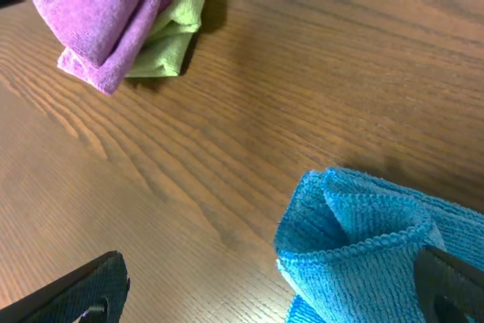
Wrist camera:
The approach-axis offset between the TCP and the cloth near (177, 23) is 23 cm.
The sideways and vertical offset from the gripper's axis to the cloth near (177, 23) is 8 cm left and 8 cm up.
